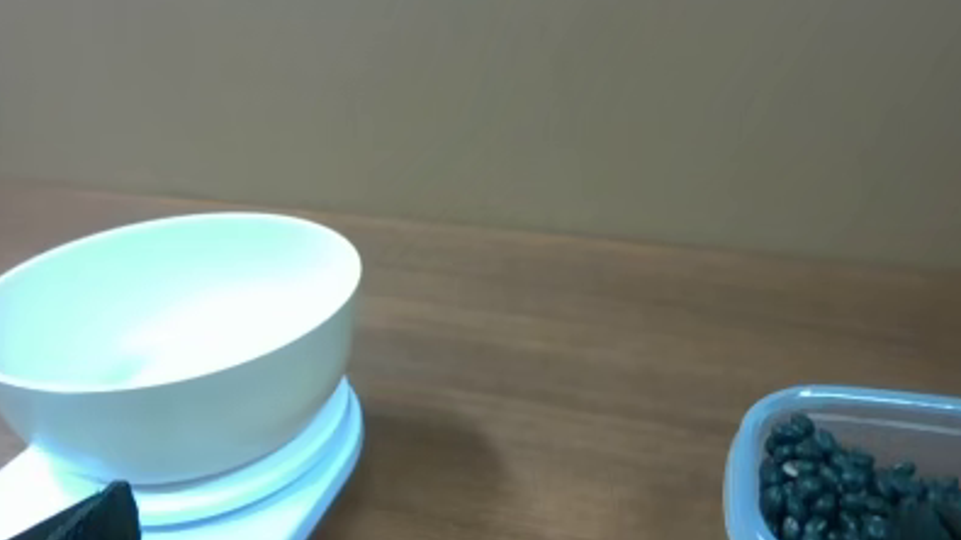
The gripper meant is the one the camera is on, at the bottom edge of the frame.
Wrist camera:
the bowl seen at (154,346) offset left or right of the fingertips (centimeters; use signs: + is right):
-19.0
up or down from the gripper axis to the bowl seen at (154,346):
down
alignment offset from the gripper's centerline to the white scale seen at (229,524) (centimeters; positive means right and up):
(-12.1, -16.6)
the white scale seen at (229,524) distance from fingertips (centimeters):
26.9
